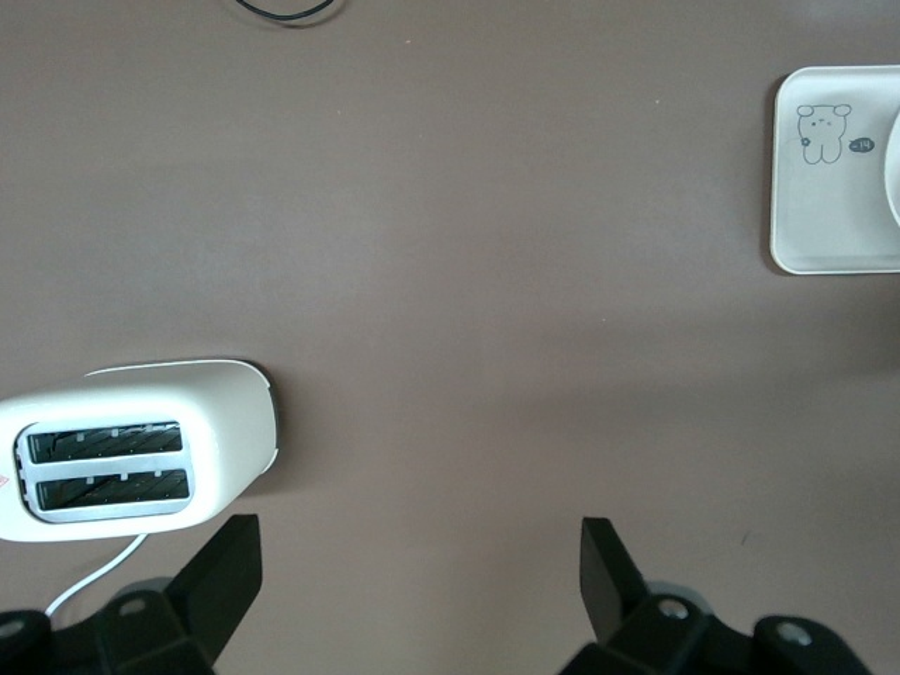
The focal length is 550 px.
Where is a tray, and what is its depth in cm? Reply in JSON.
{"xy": [836, 158], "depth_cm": 59.4}
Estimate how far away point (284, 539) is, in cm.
63.1
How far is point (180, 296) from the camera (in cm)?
59.9
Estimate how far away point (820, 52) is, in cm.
58.8
